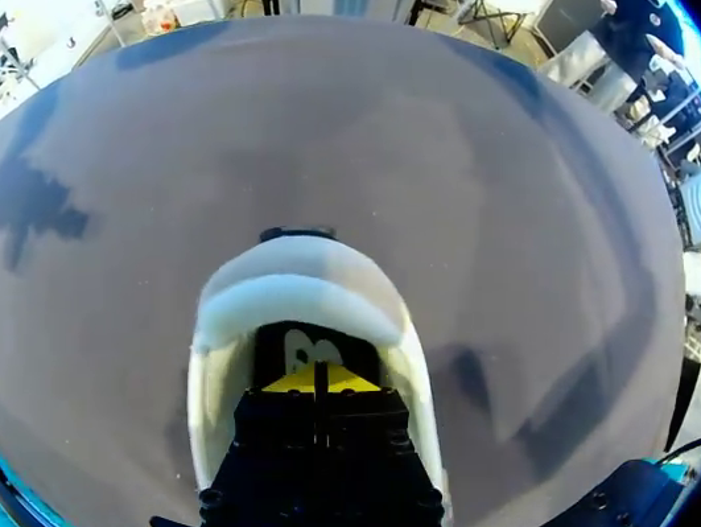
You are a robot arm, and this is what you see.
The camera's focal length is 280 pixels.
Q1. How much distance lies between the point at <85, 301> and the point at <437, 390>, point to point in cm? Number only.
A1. 26.8

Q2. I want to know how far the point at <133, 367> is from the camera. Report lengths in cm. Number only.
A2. 14.0

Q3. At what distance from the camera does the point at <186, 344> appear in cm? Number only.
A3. 15.0

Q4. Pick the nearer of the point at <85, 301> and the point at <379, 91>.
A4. point at <85, 301>

